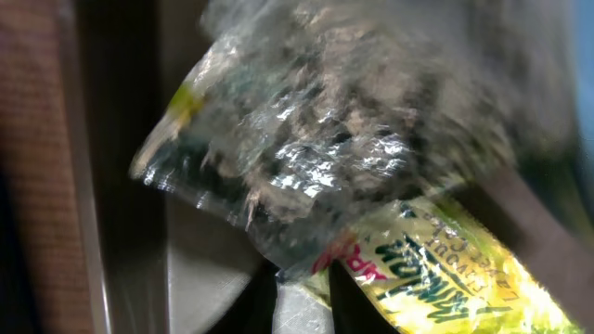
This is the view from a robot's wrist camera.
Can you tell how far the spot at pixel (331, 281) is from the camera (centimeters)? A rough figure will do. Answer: Approx. 8 cm
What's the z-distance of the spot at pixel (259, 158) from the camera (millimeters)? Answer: Approx. 76 mm
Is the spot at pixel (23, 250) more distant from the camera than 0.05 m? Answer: Yes
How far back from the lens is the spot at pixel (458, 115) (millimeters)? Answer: Approx. 80 mm
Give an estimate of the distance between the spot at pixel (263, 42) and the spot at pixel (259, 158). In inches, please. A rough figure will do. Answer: Approx. 1 in
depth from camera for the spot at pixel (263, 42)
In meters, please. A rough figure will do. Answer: Approx. 0.07 m
